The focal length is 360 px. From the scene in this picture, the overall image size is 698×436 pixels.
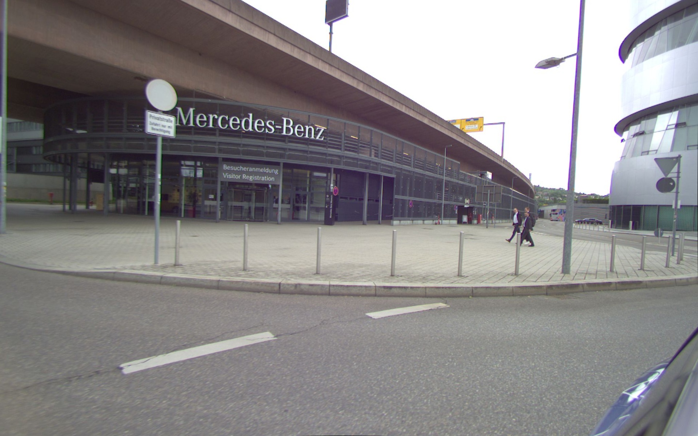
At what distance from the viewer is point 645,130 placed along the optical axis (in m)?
64.6

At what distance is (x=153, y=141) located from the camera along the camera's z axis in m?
21.8

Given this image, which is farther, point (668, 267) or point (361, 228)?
point (361, 228)

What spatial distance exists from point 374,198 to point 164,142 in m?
19.7

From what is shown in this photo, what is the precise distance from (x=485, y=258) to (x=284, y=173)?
1898cm

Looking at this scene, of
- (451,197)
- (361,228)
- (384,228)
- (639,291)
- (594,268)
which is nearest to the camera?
(639,291)

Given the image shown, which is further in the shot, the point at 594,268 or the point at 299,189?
the point at 299,189

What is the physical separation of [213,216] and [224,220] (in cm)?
222

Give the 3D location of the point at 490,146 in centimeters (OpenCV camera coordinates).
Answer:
(2348, -1036, 5804)

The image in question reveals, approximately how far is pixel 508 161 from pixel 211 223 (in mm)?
63095

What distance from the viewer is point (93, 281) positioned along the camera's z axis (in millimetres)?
6434

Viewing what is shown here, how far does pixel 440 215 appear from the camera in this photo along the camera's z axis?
38897mm

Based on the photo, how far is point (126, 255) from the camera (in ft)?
29.9

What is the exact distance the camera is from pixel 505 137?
67.3m

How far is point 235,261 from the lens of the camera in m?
8.29

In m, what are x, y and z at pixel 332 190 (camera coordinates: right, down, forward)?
(-0.85, -1.65, 26.16)

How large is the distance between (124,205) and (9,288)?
2531cm

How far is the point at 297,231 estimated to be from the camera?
19.0 m

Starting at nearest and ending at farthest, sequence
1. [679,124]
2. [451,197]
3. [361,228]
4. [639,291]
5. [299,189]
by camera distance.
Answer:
[639,291] → [361,228] → [299,189] → [451,197] → [679,124]

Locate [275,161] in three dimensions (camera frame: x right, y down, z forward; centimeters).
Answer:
(-506, -370, 2651)

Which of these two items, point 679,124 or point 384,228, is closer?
point 384,228

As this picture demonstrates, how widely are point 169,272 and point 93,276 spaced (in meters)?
1.51

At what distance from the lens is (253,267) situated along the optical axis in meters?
7.41
